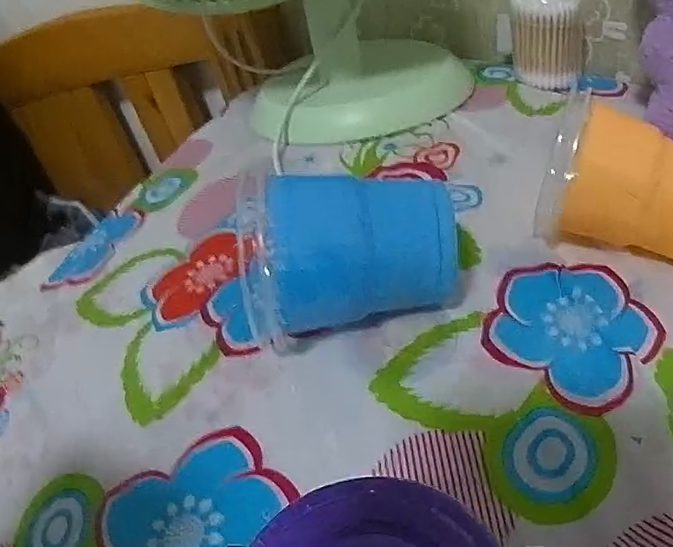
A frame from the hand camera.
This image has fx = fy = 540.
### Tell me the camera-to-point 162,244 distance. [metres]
0.33

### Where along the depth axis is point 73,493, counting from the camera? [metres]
0.21

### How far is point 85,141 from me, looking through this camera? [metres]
0.75

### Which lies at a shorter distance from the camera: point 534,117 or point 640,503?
point 640,503

